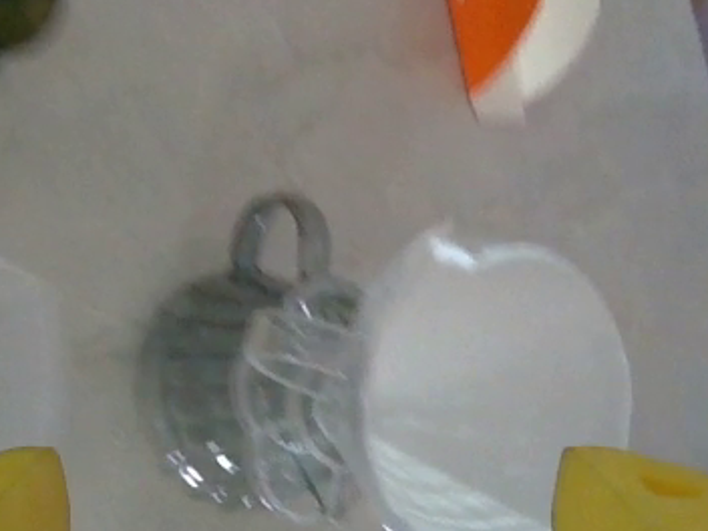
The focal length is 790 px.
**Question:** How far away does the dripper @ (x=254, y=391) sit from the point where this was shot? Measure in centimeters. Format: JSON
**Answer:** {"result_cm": 28.6}

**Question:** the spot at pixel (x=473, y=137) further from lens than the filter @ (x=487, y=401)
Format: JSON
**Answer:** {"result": true}

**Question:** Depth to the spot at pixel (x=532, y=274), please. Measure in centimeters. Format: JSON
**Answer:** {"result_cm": 26.3}

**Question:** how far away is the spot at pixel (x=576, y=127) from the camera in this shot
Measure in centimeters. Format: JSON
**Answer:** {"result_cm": 60.0}

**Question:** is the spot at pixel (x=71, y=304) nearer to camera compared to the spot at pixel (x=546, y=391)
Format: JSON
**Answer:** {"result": false}

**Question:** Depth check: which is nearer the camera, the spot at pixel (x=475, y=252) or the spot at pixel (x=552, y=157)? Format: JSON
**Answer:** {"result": "spot at pixel (x=475, y=252)"}

